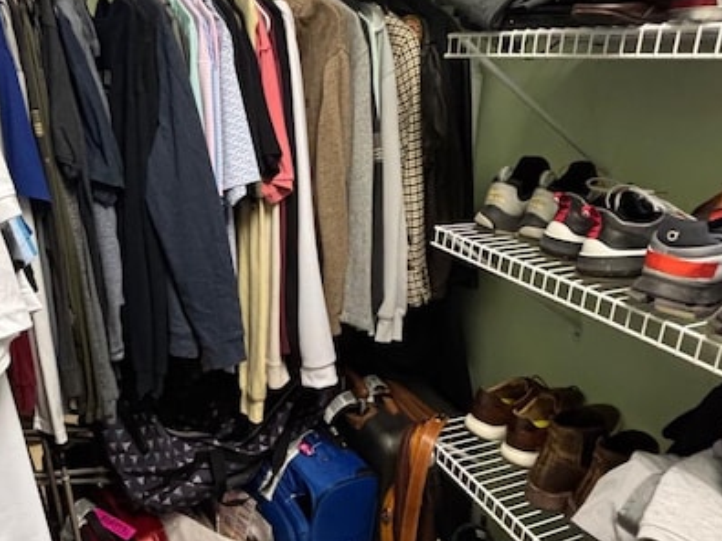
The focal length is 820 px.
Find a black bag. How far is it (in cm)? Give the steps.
Pixel: (200, 456)
Edges: (116, 474), (317, 421)
Size in the image = sqrt((317 - 116)^2 + (474 - 421)^2) = 208 px
True size ≈ 45.1 cm
Distance from the camera = focal length * true size / size in the image = 820 * 45.1 / 208 = 177.8 cm
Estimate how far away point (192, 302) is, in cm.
151.3
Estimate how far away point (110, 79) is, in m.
1.503
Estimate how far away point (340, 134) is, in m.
1.585
